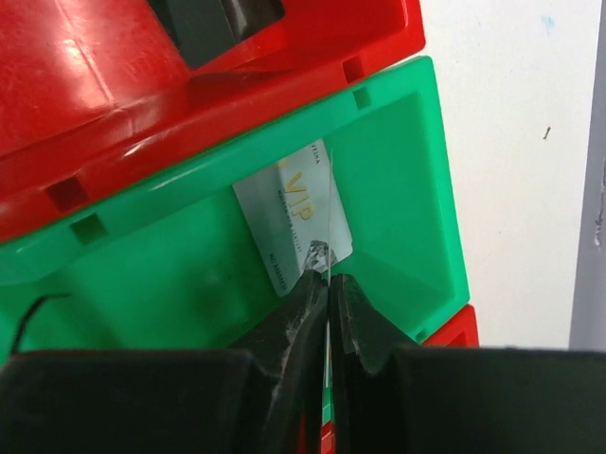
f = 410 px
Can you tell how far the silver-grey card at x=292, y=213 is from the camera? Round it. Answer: about 0.22 metres
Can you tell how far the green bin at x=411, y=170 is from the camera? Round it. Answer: about 0.17 metres
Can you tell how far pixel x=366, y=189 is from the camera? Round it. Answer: about 0.20 metres
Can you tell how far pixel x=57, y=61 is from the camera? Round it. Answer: about 0.16 metres
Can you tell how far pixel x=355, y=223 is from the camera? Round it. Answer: about 0.23 metres
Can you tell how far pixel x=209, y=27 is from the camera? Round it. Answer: about 0.18 metres
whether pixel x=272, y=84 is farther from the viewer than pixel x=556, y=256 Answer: no
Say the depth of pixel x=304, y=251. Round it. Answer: about 0.23 metres
